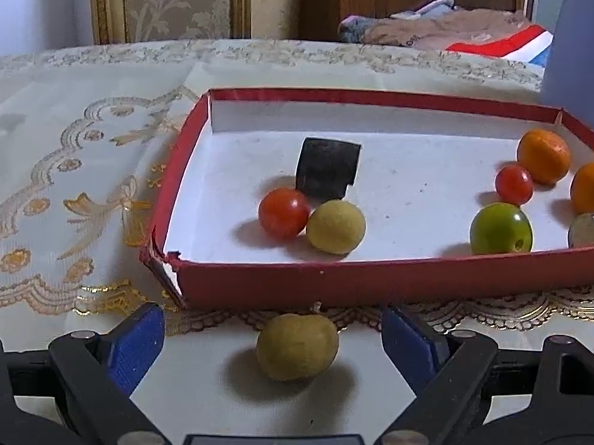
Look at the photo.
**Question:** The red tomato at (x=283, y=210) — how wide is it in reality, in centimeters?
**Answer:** 2.5 cm

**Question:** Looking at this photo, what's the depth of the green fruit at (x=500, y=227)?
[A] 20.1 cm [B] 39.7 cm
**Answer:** A

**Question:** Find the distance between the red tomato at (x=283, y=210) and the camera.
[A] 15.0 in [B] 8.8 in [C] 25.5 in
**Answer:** B

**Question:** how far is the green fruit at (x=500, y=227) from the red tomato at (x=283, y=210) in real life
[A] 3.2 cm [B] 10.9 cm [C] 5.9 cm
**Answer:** B

